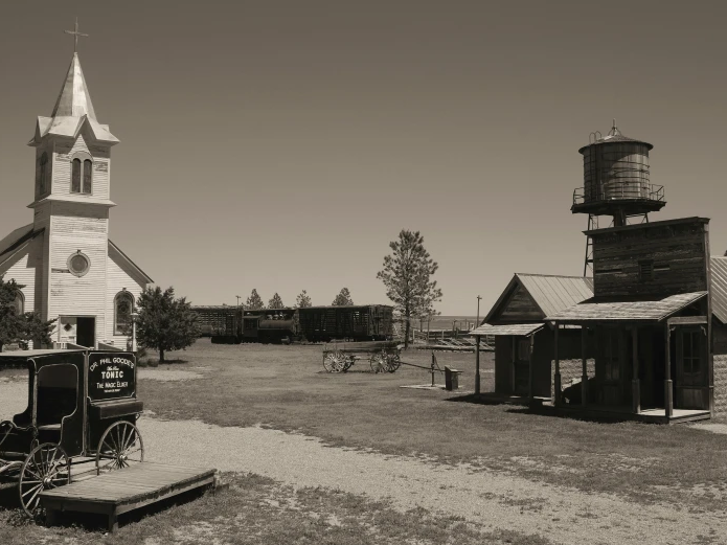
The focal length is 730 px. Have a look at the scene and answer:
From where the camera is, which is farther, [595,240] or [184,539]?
[595,240]

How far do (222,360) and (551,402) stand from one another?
2578 centimetres

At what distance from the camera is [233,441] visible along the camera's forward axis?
16.0m

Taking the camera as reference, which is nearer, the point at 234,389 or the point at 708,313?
the point at 708,313

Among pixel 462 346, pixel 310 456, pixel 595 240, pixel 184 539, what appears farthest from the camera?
pixel 462 346

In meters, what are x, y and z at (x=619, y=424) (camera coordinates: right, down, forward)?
(6.66, 3.94, 18.80)

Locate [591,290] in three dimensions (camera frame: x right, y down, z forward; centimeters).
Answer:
(831, 65, 2638)

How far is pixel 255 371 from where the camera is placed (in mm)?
35738

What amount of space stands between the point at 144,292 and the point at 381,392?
2113 centimetres

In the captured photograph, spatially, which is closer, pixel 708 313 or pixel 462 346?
pixel 708 313

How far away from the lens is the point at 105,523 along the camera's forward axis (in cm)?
934

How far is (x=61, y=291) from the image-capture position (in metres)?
39.4

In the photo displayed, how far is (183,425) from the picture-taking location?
60.8 ft

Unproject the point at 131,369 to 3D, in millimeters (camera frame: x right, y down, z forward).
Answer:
(-3884, 1628, 12178)

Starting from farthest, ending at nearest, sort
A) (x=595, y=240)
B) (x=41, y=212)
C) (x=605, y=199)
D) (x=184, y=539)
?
(x=41, y=212), (x=605, y=199), (x=595, y=240), (x=184, y=539)

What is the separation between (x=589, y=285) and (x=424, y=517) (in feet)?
61.9

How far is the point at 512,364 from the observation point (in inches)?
981

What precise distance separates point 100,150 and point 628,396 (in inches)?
1242

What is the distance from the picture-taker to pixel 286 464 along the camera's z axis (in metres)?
13.4

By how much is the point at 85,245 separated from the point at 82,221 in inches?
52.8

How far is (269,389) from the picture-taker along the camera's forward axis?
2732cm

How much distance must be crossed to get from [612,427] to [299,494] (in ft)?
33.4

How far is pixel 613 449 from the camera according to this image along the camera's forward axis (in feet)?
49.2
